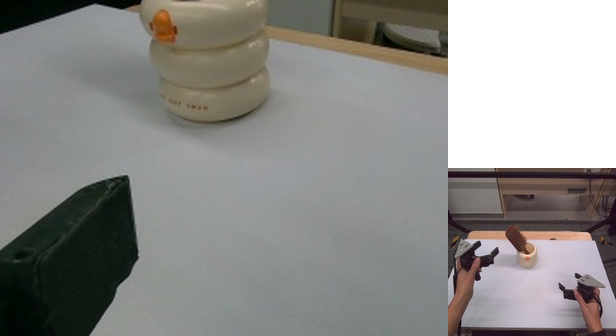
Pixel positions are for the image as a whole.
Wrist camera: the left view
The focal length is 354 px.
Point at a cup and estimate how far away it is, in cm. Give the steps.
Location: (206, 49)
Opposite edges: (153, 63), (266, 36)
Size in the image = √((266 - 153)² + (63 - 36)²) = 116 px
Real size ≈ 9.5 cm
Depth = focal length × real size / size in the image = 354 × 9.5 / 116 = 29.0 cm
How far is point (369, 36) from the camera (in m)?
1.87
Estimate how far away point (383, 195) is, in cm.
23.8
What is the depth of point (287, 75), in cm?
37.8
